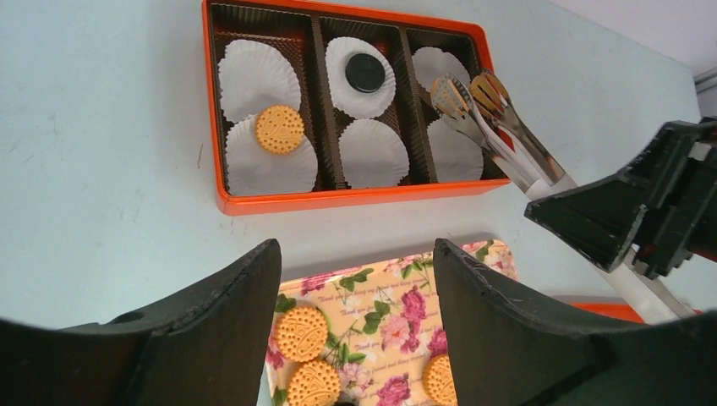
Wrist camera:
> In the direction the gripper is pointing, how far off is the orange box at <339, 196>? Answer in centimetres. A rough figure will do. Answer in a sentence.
The approach depth from the fingertips to the orange box at <339, 196> is about 13 centimetres.
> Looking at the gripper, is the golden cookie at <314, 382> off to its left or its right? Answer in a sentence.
To center on the golden cookie at <314, 382>, the arm must translate left.
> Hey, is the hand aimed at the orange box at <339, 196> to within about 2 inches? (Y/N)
N
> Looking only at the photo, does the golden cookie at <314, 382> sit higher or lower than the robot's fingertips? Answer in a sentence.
The golden cookie at <314, 382> is lower in the photo.
